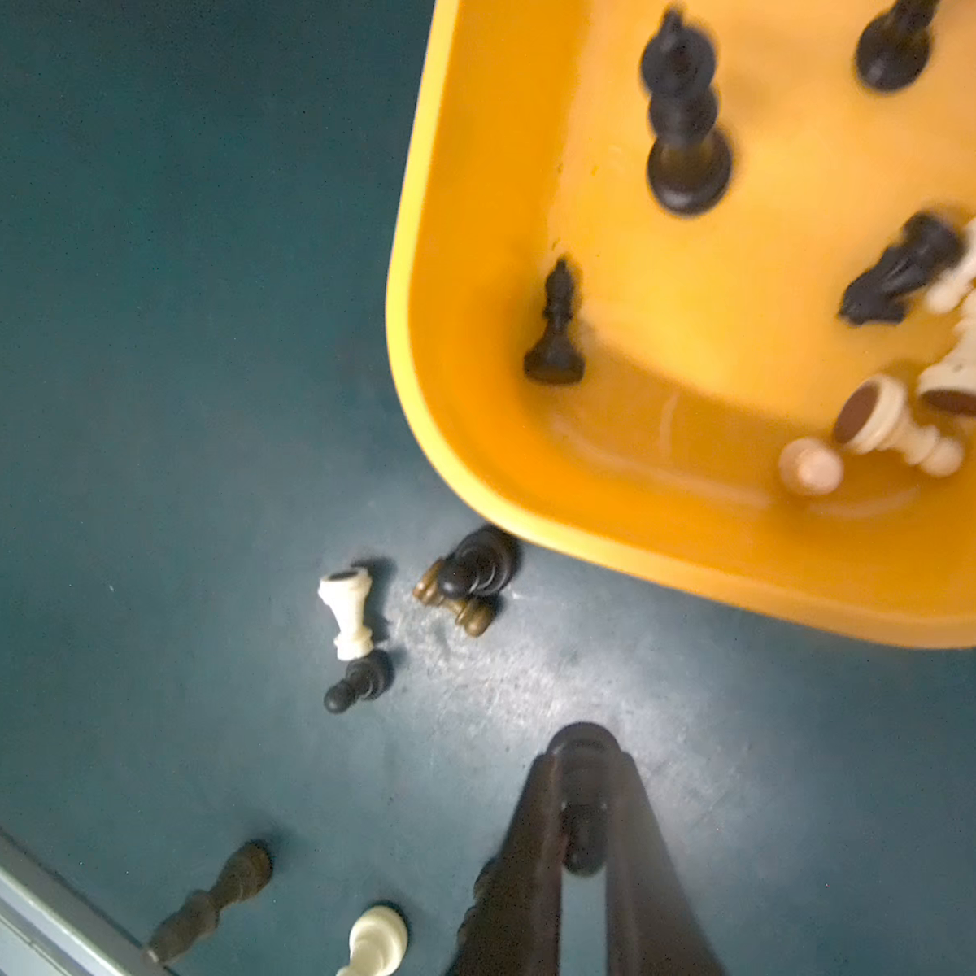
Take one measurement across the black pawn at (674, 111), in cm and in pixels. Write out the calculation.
Real size ≈ 1.7 cm
Edge pixels: (648, 113), (718, 109)
Apparent size = √((718 − 648)² + (113 − 109)²) = 70 px
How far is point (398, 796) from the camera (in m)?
0.208
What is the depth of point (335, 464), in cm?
21.0
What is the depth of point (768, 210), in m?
0.169
